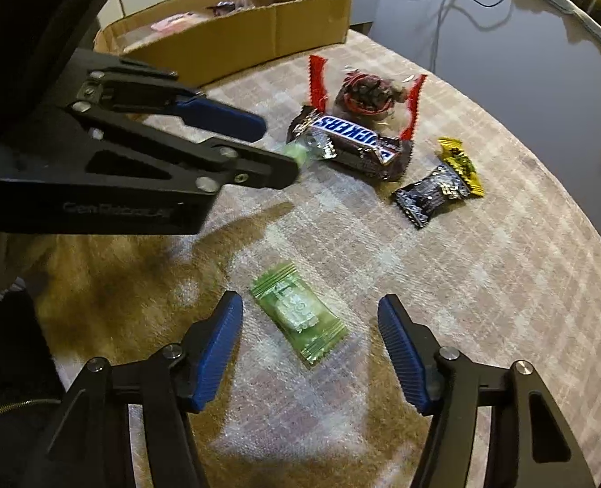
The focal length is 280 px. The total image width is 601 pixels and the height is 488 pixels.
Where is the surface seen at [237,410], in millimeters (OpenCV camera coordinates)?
(-30, 78, 109)

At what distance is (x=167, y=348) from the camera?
0.077 m

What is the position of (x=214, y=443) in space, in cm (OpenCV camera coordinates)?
(-4.1, 9.7, 10.2)

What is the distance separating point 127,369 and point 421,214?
164 mm

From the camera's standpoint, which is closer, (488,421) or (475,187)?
(488,421)

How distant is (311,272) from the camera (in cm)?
14.2

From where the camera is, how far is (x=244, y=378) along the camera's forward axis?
11.6 centimetres

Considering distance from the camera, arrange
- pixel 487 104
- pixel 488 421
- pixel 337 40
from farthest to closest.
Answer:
pixel 487 104
pixel 337 40
pixel 488 421

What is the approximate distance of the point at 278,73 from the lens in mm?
215

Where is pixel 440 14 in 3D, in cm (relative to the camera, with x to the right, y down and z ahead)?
(32.8, -53.1, 41.2)

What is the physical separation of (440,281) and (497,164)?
12.7cm

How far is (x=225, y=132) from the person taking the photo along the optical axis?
0.150 m

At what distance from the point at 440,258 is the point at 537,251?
92 mm

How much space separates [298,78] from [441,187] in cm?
15.6

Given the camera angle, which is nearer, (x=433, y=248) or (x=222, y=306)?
(x=222, y=306)

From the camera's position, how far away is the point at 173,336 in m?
0.123

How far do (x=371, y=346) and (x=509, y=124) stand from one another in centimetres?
65.0

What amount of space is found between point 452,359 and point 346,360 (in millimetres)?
60

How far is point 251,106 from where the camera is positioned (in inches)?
7.68

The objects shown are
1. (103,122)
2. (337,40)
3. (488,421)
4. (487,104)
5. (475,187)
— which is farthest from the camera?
(487,104)

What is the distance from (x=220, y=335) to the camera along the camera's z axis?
0.298ft

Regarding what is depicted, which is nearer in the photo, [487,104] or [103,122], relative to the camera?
[103,122]

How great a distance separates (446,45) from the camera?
0.464 metres
